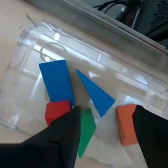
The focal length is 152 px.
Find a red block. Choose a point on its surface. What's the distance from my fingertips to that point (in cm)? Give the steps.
Where the fingertips would meet: pixel (108, 110), depth: about 10.9 cm
Red block: pixel (57, 112), depth: about 18.3 cm
Forward = object depth - fingertip depth = 18.3 - 10.9 = 7.4 cm
Right of the fingertips: about -5.5 cm
Down from the fingertips: about 1.5 cm
Distance = sqrt(forward^2 + right^2 + down^2) = sqrt(7.4^2 + (-5.5)^2 + 1.5^2) = 9.3 cm
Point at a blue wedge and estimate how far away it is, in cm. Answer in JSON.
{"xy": [95, 95], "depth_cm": 18.1}
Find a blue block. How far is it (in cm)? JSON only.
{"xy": [56, 79], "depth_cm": 17.9}
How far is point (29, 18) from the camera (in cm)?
19.1
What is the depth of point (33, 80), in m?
0.200
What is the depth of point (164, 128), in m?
0.070
